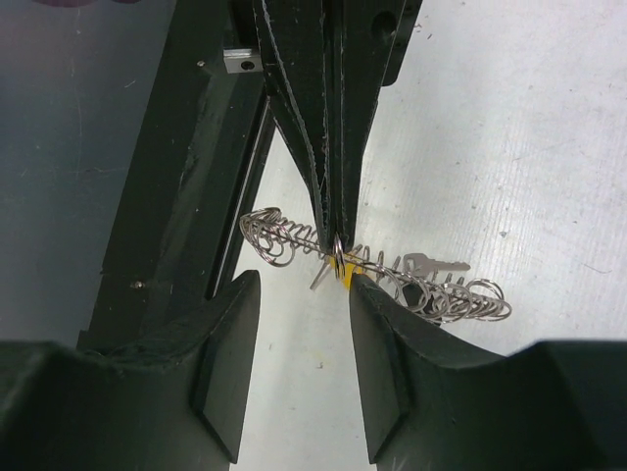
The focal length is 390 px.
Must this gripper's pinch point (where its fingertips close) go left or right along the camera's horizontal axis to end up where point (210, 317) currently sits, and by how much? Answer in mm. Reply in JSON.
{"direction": "left", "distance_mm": 22}

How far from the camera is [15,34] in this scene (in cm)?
50.0

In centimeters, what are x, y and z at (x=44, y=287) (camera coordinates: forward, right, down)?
(44.4, -31.1, 6.1)

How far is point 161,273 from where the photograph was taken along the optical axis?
39.9 centimetres

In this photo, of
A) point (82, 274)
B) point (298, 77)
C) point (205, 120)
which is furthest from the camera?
point (82, 274)

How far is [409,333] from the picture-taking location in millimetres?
87

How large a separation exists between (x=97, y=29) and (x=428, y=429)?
1.836 feet

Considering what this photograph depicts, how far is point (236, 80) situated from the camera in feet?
1.295

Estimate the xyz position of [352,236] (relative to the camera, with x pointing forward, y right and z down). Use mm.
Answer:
(147, 15, 1)

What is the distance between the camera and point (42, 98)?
0.475 m

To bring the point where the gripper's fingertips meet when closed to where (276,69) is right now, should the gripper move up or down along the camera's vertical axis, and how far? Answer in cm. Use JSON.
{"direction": "up", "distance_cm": 8.4}

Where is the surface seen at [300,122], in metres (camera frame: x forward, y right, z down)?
(0.128, -0.004, -0.037)

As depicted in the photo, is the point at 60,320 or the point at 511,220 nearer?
the point at 511,220

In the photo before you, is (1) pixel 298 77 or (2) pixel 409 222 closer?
(1) pixel 298 77

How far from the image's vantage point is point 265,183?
0.375m

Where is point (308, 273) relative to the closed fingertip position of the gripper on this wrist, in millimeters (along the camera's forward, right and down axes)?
(205, 0, 17)

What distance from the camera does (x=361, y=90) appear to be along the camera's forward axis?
0.124m

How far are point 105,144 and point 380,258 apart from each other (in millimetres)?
336

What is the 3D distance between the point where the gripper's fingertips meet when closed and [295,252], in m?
0.207

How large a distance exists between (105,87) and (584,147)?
1.603 ft

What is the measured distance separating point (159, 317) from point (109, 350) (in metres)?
0.066

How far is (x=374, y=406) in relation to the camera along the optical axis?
0.093m

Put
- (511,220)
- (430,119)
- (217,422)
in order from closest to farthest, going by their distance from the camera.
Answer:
(217,422) < (511,220) < (430,119)

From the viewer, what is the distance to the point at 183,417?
60mm

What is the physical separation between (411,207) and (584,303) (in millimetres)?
148

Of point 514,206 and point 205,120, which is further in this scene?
point 205,120
